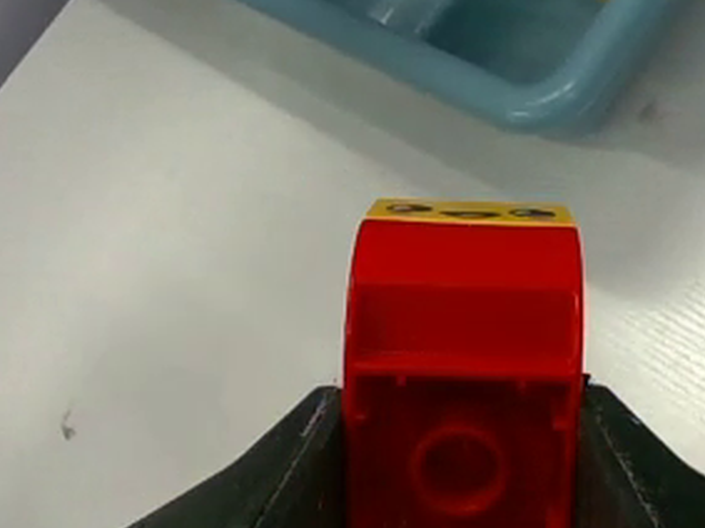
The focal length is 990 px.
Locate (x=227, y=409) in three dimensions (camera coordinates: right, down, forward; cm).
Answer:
(-6.2, 7.4, 50.9)

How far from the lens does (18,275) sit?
646 millimetres

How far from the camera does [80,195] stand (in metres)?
0.65

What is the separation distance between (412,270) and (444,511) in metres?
0.03

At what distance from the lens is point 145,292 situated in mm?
579

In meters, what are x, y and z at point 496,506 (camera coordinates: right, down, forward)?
(0.020, 0.033, 0.134)

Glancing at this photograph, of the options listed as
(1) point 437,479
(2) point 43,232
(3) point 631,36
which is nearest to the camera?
(1) point 437,479

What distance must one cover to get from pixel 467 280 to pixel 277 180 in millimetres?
436

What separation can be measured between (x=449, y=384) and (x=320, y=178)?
0.42 m

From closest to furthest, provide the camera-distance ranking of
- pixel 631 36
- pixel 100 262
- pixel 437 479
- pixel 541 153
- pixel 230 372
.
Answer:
pixel 437 479 → pixel 631 36 → pixel 541 153 → pixel 230 372 → pixel 100 262

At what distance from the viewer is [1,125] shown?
2.403 ft

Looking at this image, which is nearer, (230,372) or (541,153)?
(541,153)

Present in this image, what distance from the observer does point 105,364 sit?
1.869ft

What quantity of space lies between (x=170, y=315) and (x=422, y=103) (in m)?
0.18

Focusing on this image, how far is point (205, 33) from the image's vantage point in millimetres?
657

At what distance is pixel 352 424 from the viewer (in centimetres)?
13.2

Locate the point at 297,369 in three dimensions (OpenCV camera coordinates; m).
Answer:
(-0.026, 0.053, 0.496)

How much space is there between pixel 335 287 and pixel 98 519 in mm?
172

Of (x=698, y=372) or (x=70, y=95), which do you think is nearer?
(x=698, y=372)

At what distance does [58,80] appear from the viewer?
2.366 ft

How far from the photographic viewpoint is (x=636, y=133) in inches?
17.81

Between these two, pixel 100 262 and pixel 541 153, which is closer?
pixel 541 153
